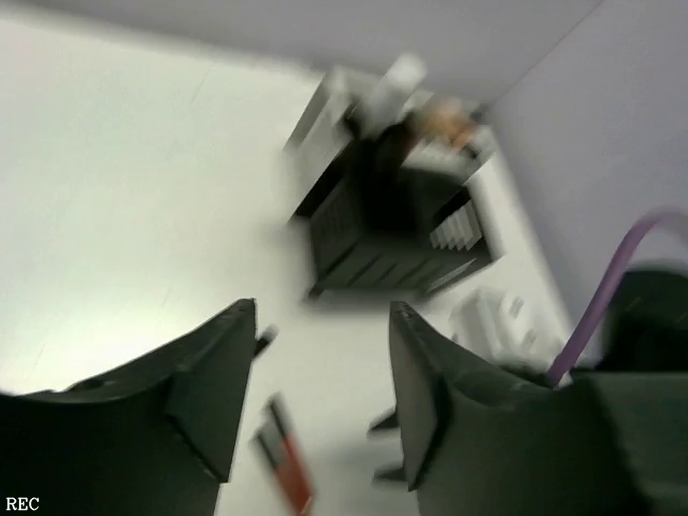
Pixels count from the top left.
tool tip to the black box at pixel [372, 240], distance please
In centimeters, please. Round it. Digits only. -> 25
